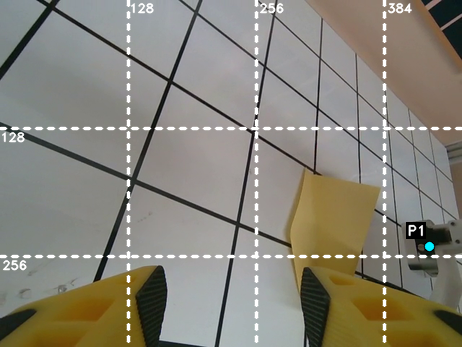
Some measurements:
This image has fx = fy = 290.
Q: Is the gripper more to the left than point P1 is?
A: yes
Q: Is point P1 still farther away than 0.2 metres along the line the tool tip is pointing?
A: no
